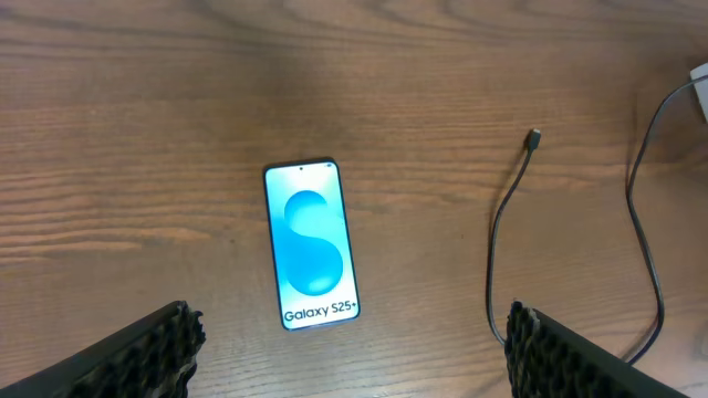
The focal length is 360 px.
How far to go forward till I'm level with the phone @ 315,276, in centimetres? 20.5 cm
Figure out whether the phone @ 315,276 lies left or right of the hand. Left
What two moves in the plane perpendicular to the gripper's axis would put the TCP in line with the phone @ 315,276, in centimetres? Left 3.9 cm, then down 14.6 cm
